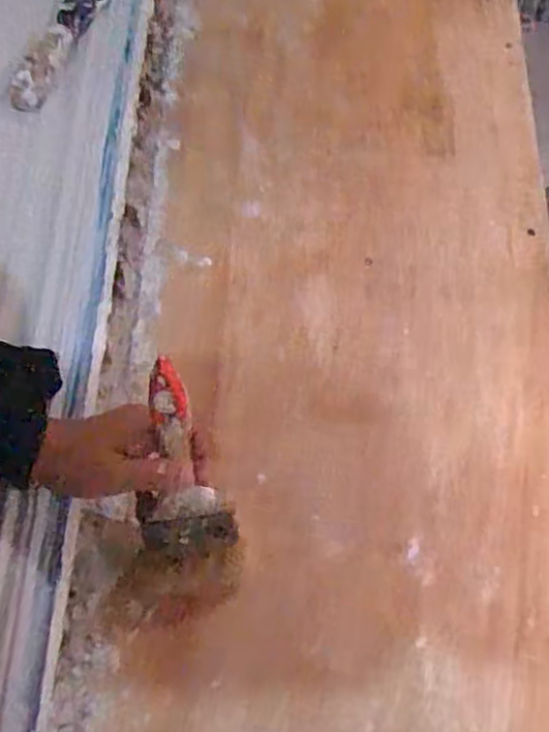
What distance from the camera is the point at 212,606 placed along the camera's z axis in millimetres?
524

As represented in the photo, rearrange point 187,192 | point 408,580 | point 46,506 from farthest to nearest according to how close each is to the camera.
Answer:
point 187,192, point 408,580, point 46,506

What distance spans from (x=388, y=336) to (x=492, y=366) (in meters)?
0.093

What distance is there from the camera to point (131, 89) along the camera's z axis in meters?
0.626

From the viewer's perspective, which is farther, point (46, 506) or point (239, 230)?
point (239, 230)

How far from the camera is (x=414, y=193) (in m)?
0.659

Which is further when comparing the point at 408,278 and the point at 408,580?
the point at 408,278

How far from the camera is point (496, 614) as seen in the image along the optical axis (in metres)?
0.530

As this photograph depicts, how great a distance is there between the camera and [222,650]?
0.518 m

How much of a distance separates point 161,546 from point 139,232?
0.273m

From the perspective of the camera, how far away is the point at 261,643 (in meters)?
0.520

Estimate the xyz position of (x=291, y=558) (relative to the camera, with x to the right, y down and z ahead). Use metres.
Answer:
(0.012, 0.142, 0.538)

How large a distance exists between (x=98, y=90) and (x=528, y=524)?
0.508 m

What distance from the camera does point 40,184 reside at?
0.590 metres

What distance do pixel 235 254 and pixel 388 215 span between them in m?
0.148

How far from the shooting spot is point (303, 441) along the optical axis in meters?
0.579

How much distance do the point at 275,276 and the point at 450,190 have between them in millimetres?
188

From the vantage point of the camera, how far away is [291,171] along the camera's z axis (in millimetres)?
671

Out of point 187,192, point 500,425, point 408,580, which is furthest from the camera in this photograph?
point 187,192

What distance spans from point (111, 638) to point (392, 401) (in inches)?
11.07

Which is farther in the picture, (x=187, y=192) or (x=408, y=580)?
(x=187, y=192)

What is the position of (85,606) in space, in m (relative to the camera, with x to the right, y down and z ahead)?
(-0.134, 0.170, 0.519)

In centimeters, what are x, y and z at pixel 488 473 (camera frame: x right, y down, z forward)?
(17.1, 8.5, 57.3)
